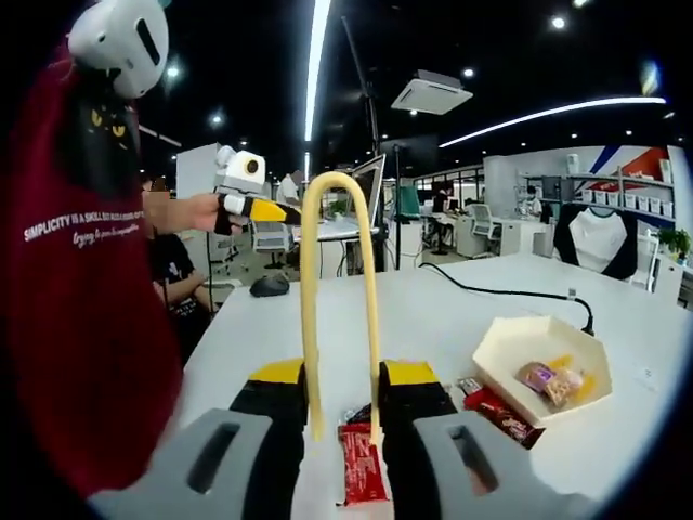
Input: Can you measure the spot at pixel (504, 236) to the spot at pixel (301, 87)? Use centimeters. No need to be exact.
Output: Roughly 367 cm in a straight line.
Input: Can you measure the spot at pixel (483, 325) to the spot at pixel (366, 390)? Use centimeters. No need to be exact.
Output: Roughly 23 cm in a straight line.
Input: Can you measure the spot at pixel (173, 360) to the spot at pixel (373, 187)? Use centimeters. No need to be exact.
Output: Roughly 70 cm in a straight line.
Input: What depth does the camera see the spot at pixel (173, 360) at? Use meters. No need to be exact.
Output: About 0.19 m.
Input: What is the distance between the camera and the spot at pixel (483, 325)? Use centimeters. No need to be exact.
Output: 32 cm.
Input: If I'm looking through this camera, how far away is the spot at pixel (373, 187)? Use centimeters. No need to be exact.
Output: That's 72 cm.
